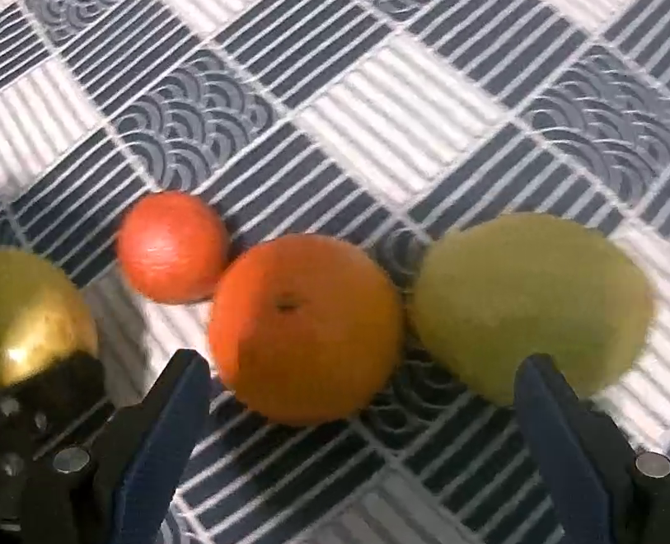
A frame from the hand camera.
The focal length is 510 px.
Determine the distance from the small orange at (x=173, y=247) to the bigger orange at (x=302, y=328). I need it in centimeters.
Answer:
7 cm.
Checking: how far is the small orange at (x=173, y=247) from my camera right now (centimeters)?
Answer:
18 cm.
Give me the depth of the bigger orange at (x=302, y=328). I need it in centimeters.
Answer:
15 cm.
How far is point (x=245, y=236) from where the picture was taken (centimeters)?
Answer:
22 cm.
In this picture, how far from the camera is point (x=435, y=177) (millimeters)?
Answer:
216 mm.
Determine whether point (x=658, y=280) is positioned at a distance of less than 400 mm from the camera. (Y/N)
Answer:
Y.
